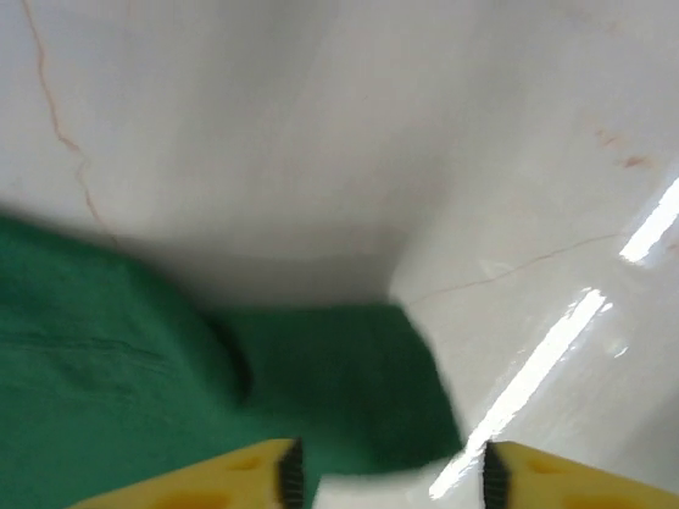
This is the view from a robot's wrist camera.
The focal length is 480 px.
(1) Do we move right or left to line up with the green cloth @ [128, 385]?
Solution: left
(2) From where this photo was taken, how far away is the green cloth @ [128, 385] (centimetres)?
Solution: 20.1cm
